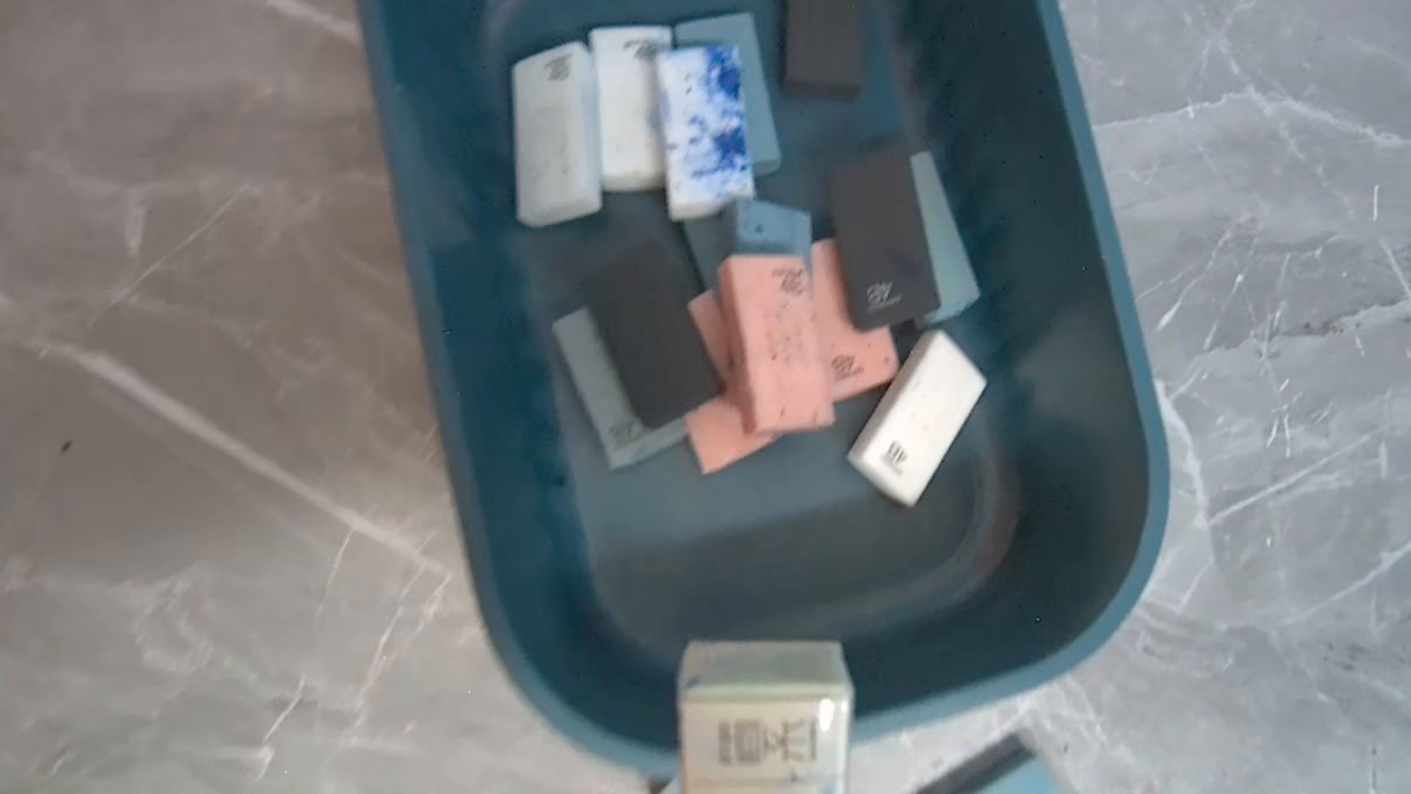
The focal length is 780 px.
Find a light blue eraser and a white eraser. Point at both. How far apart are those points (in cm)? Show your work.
Light blue eraser: pixel (943, 239), depth: about 22.9 cm
White eraser: pixel (927, 404), depth: about 23.1 cm
Difference across the image: about 4.5 cm
Depth difference = 23.1 - 22.9 = 0.2 cm
Straight-line distance = sqrt(difference across the image^2 + depth difference^2) = sqrt(4.5^2 + 0.2^2) = 4.5 cm
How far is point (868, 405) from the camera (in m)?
0.24
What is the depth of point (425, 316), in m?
0.17
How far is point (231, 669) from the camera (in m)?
0.23
